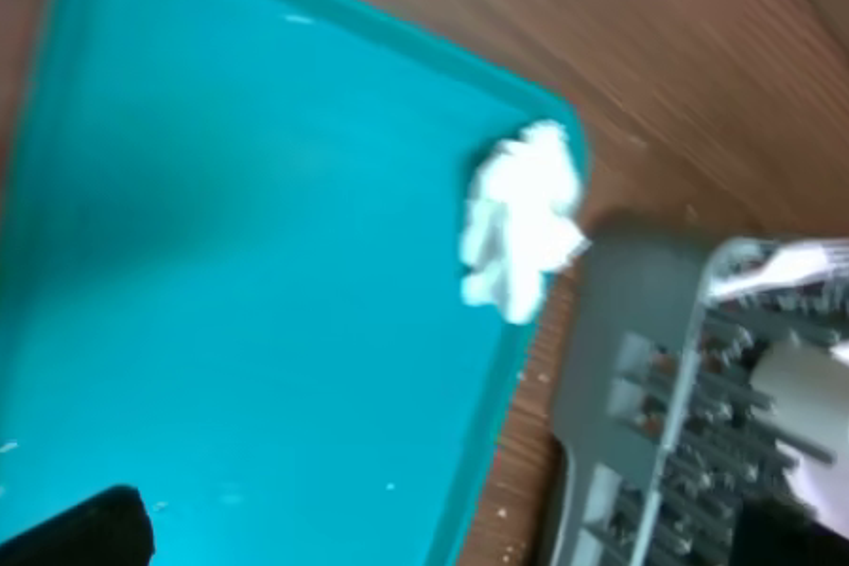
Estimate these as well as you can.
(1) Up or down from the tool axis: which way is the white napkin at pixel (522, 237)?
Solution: down
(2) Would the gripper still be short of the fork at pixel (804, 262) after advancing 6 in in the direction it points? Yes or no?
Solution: yes
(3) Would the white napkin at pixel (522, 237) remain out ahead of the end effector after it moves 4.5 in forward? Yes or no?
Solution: yes
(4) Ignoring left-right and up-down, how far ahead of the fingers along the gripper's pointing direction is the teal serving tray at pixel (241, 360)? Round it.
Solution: 9 in
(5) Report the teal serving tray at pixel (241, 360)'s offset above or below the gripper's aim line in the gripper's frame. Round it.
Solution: down 4 in
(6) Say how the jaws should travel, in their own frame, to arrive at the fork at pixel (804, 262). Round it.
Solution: right 9 in, down 3 in, forward 12 in
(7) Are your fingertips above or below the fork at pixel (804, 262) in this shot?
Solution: below
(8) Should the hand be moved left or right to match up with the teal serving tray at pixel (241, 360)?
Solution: left
